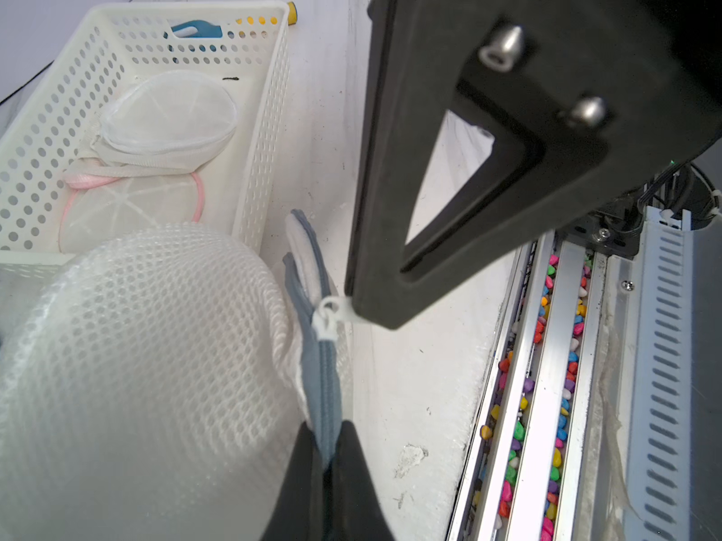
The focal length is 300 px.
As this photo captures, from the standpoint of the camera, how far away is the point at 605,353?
0.293m

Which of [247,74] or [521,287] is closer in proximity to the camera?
[521,287]

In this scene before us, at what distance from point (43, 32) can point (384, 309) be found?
26.79 inches

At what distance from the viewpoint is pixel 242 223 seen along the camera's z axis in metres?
0.244

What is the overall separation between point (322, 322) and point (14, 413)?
0.116m

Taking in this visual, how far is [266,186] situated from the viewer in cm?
32.6

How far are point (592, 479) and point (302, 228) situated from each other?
0.962 ft

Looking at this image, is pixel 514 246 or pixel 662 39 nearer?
pixel 662 39

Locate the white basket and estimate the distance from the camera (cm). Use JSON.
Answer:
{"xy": [268, 140], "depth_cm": 32.0}

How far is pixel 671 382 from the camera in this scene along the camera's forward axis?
284mm

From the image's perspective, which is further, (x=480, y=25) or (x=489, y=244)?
(x=489, y=244)

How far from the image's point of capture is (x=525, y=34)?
0.176ft

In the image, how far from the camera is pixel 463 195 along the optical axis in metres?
0.097

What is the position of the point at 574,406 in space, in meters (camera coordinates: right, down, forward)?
(0.177, 0.107, 0.276)

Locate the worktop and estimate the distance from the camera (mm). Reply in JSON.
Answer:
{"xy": [399, 375], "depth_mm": 275}

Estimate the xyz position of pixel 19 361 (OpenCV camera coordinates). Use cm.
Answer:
(-12.3, 3.1, 9.8)

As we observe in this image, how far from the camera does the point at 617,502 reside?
24.8 centimetres

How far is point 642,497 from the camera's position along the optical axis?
0.819 ft

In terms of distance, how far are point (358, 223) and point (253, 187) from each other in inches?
8.88
